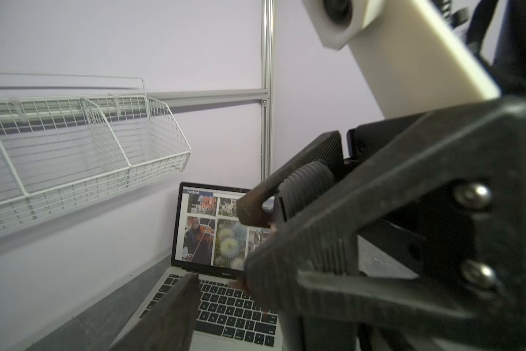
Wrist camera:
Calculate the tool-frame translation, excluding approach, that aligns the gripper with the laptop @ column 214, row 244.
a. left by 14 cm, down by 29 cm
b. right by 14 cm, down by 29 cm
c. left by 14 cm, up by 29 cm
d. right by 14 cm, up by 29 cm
a.
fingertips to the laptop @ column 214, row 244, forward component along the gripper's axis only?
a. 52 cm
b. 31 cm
b.
